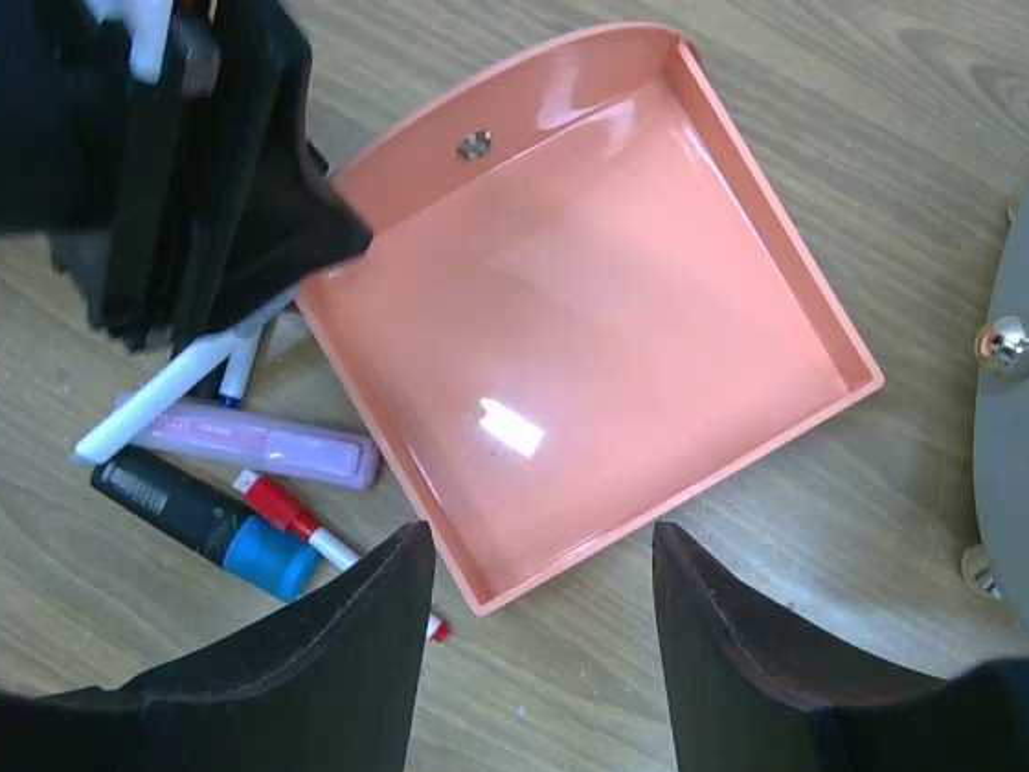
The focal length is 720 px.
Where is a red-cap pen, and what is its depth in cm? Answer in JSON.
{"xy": [263, 495], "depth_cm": 30.5}
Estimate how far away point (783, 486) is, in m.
0.31
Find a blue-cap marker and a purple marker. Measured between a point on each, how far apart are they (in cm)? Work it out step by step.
Blue-cap marker: at (179, 504), depth ≈ 30.3 cm
Purple marker: at (247, 440), depth ≈ 30.7 cm
Difference across the image ≈ 3.9 cm
Depth difference = 30.7 − 30.3 = 0.4 cm
Total distance = √(difference across the image² + depth difference²) = √(3.9² + 0.4²) = 3.9 cm
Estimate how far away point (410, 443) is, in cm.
31.9
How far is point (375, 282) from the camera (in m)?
0.33
